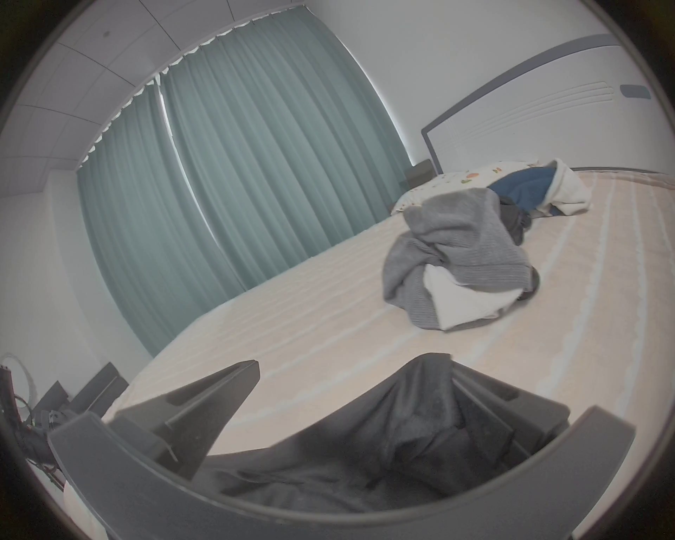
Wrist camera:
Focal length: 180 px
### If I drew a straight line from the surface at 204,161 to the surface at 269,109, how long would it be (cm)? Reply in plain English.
Roughly 65.4 centimeters in a straight line.

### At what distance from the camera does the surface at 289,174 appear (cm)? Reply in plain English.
123.5 centimeters, roughly.

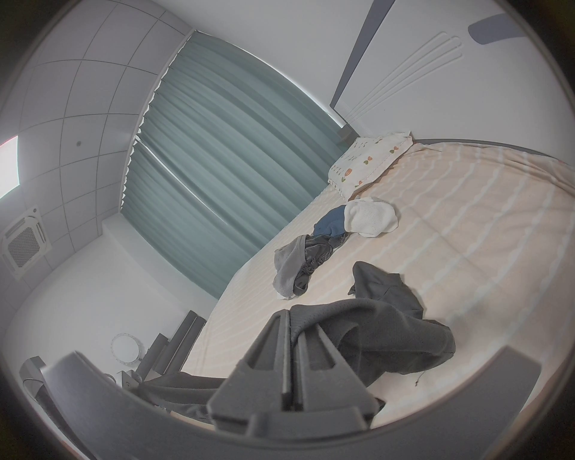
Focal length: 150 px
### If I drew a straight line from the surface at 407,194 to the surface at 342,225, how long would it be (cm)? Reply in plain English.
Roughly 23.4 centimeters in a straight line.

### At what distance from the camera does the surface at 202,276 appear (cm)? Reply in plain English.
253.1 centimeters, roughly.

